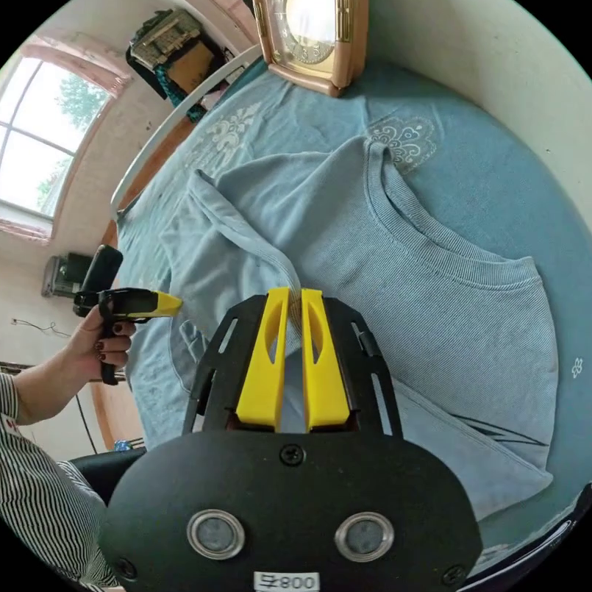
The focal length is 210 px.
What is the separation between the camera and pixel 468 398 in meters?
0.24

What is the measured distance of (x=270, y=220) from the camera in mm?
446

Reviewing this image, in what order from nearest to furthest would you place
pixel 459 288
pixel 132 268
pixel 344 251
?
pixel 459 288
pixel 344 251
pixel 132 268

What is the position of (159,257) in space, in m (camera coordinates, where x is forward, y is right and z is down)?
(0.684, -0.518, -0.149)

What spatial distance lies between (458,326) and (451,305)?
0.03 meters

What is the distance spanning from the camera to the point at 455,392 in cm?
25.1

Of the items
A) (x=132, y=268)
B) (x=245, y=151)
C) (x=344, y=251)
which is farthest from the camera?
(x=132, y=268)

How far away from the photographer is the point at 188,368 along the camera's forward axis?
0.51 meters

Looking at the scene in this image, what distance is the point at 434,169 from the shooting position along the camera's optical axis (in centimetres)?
29.2

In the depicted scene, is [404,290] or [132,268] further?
[132,268]

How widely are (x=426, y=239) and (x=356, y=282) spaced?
0.14 meters

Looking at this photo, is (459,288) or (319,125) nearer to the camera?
(459,288)

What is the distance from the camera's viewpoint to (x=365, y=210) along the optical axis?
0.33 meters

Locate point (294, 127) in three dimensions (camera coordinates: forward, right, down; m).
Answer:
(0.464, -0.003, -0.462)

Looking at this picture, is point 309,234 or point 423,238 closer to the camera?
point 423,238

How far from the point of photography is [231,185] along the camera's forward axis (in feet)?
1.63

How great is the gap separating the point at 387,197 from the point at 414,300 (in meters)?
0.18

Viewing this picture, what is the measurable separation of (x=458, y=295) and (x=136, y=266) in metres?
1.11

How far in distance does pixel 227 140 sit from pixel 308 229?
554mm

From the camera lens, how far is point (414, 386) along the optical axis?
0.28 meters

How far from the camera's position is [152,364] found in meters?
0.61

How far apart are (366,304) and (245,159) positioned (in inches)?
21.13

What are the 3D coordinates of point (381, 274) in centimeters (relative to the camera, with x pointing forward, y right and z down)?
(32.0, 13.8, -3.5)
